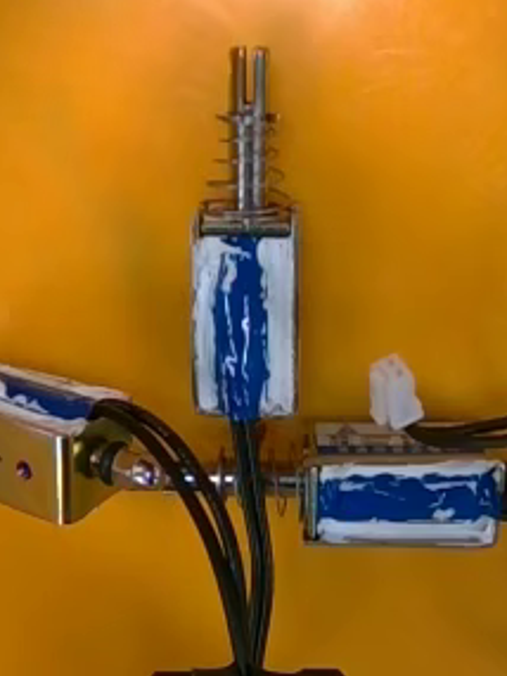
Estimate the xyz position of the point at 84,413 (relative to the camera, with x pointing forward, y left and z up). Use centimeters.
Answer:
(13.8, 2.5, -1.1)

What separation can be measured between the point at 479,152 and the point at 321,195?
0.081 feet

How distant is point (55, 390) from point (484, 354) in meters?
0.067

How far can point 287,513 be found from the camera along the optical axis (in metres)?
0.158

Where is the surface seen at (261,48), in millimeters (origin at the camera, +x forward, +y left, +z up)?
(133, -1, 42)

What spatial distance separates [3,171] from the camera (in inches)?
5.58

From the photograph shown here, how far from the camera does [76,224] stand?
0.144 m

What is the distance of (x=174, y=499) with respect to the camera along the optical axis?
158 millimetres

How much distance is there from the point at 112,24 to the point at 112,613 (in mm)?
98

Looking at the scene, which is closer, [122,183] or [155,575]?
[122,183]

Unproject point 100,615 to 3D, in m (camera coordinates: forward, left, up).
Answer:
(0.165, 0.026, -0.048)

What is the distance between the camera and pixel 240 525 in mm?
157

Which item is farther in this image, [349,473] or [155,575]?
[155,575]

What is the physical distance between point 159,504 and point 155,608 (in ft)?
0.065

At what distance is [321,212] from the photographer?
0.468 ft

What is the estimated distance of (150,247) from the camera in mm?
145

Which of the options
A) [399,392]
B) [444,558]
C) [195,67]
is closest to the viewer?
[399,392]

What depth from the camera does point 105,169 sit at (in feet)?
0.464

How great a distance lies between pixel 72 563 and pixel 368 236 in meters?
0.075

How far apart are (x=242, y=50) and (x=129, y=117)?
0.020m

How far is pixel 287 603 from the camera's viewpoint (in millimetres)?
164

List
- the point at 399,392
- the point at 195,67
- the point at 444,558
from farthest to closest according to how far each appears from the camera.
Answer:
the point at 444,558 → the point at 195,67 → the point at 399,392
